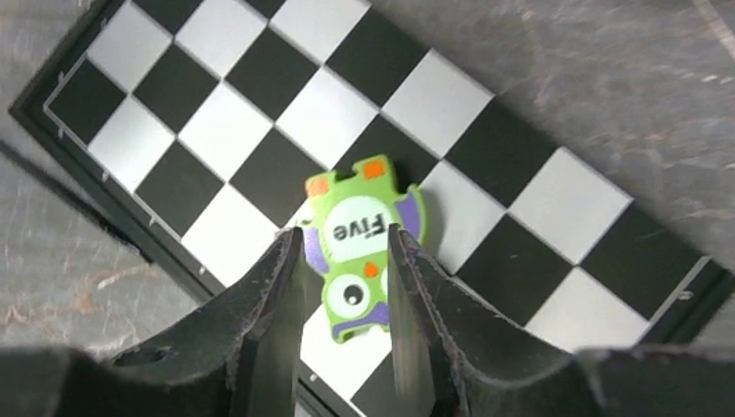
**How far is pixel (413,21) from where the picture was taken?**
30.8 centimetres

**How far off is pixel (633,94) from whoever took this picture?**
28.6 centimetres

**Looking at this photo, what's the depth of pixel (242,355)?**
7.5 centimetres

**I need to know which is nearer the camera, pixel (270,122) or pixel (154,315).**
pixel (270,122)

**Please estimate how far pixel (633,94) lies from pixel (154,315).**
26.9 centimetres

**What is the true 3D distance from pixel (242,355) to pixel (270,122)?**
21.4 centimetres

